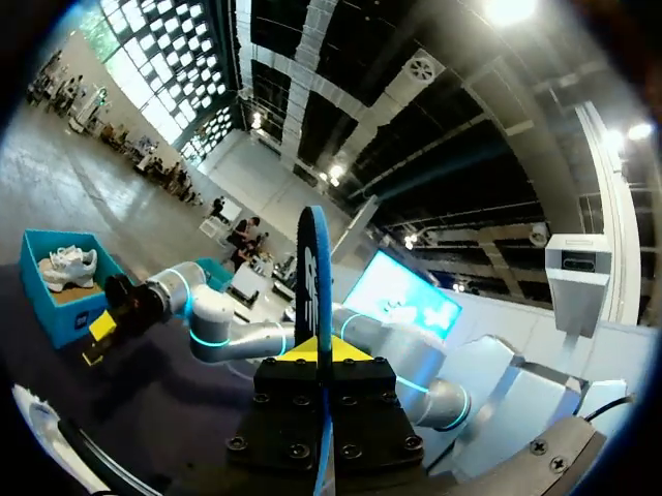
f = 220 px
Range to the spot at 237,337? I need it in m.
0.434 m

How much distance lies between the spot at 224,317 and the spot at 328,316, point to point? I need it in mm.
391 mm

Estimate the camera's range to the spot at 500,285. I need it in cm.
603.9 cm

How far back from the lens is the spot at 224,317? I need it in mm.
406 mm

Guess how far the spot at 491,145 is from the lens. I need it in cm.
323.6 cm

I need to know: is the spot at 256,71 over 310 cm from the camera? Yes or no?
Yes

